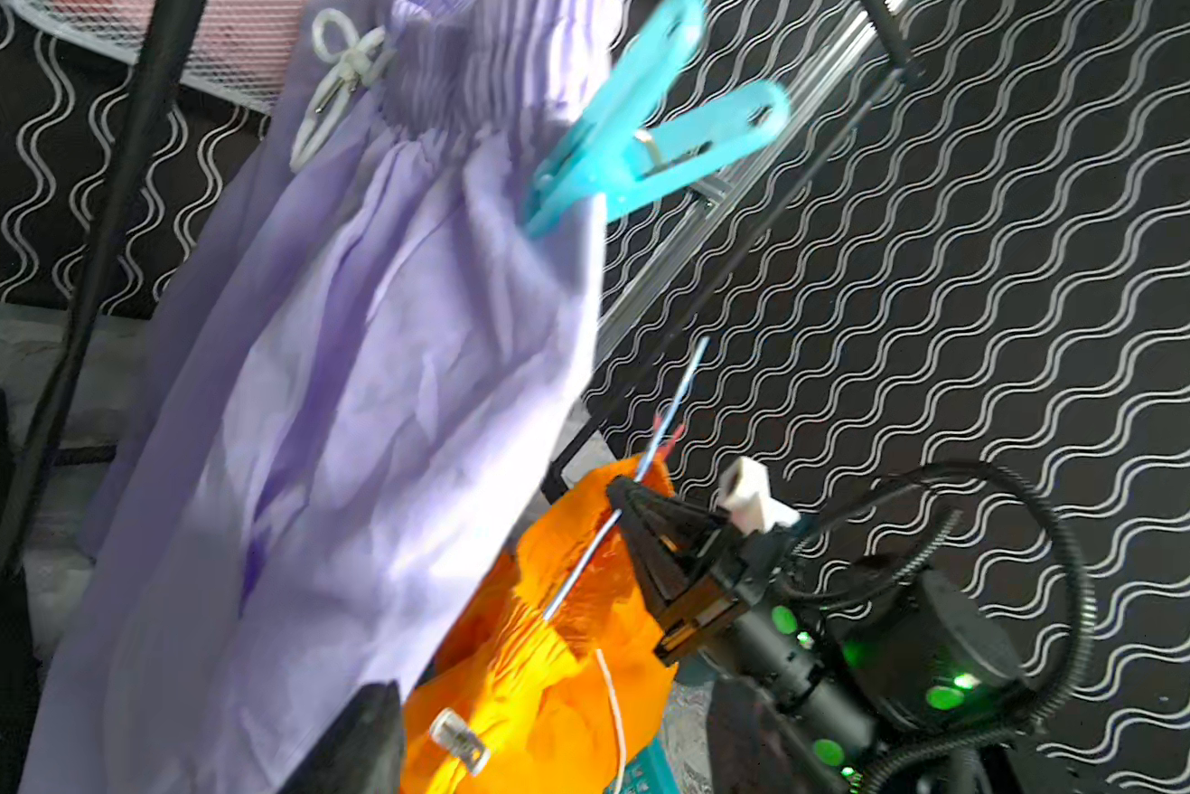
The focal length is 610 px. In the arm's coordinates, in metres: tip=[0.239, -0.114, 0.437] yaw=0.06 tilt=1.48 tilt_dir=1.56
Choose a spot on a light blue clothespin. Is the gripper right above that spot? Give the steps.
Light blue clothespin: pixel (618, 164)
Going straight down, the gripper lands: below the image
Gap right in the image: about -0.028 m
Gap up in the image: about 0.065 m
Image right, in the arm's axes = (cos(yaw), sin(yaw)) = (cos(0.06), sin(0.06)) = (0.998, 0.060)
Image up, in the arm's axes = (-sin(yaw), cos(yaw)) = (-0.060, 0.998)
Move = gap right * image right + gap up * image up = -0.028 * (0.998, 0.060) + 0.065 * (-0.060, 0.998) = (-0.032, 0.063) m
Goal = tip + move = (0.239, -0.114) + (-0.032, 0.063) = (0.207, -0.051) m
Distance to move = sqrt((-0.032)^2 + 0.063^2) = 0.071 m
Lined up (within 0.02 m)? 0.071 >= 0.02, so no
